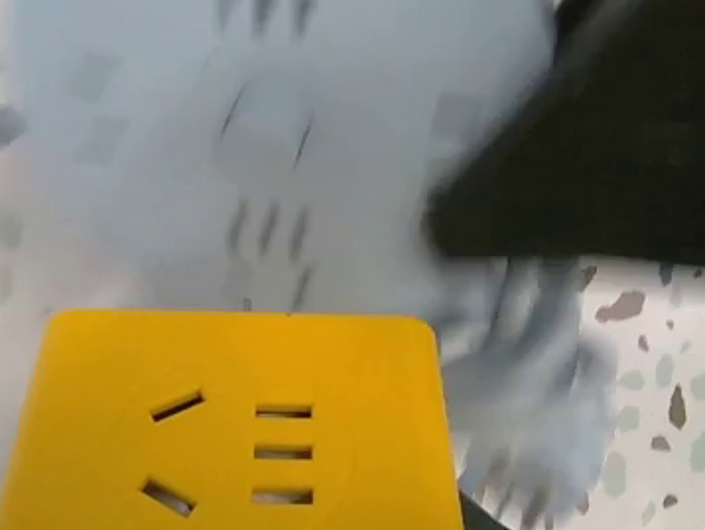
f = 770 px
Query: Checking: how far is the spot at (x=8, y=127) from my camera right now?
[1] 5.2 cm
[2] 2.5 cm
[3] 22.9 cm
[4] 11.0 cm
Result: [3]
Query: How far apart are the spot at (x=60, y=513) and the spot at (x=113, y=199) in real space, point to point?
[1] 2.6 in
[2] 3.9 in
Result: [1]
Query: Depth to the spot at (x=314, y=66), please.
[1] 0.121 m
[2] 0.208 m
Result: [1]
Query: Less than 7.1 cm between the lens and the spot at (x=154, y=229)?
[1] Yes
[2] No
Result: [2]
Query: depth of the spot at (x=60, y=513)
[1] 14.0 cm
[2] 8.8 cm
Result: [2]
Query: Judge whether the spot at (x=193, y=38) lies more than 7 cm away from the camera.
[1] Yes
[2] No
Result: [1]
